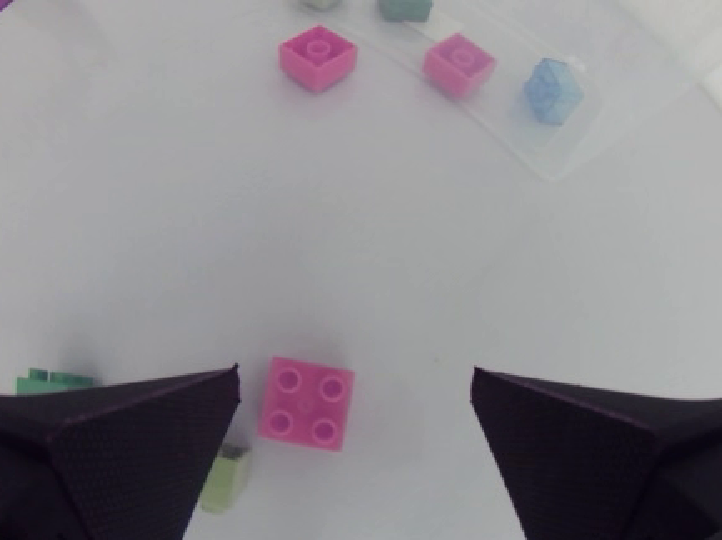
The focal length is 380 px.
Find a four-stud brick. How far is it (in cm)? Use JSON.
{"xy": [305, 402], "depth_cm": 13.3}
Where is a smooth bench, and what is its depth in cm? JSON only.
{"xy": [594, 250], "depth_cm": 19.0}
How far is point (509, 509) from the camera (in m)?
0.145
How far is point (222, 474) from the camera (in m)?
0.110
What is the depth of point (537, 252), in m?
0.184
